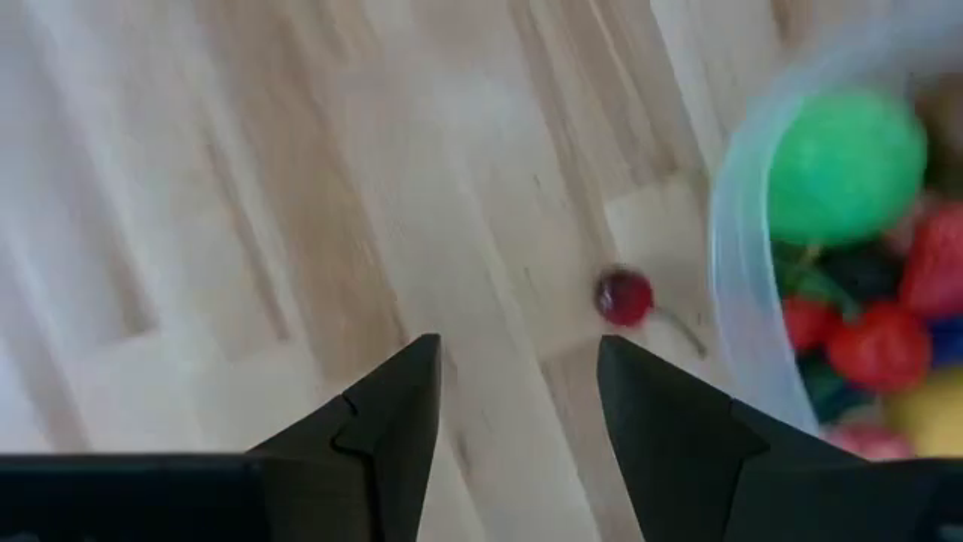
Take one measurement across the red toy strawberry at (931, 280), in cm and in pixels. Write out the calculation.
True size: about 3.3 cm
Opposite edges: (931, 216), (931, 318)
Apparent size = 318 - 216 = 102 px
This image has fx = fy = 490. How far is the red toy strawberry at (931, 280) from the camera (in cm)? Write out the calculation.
Depth = focal length * true size / apparent size = 490 * 3.3 / 102 = 15.9 cm
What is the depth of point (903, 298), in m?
0.157
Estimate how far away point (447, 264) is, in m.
0.189
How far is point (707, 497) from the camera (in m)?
0.066
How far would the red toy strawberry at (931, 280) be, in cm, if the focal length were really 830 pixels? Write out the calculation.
Depth = focal length * true size / apparent size = 830 * 3.3 / 102 = 26.9 cm
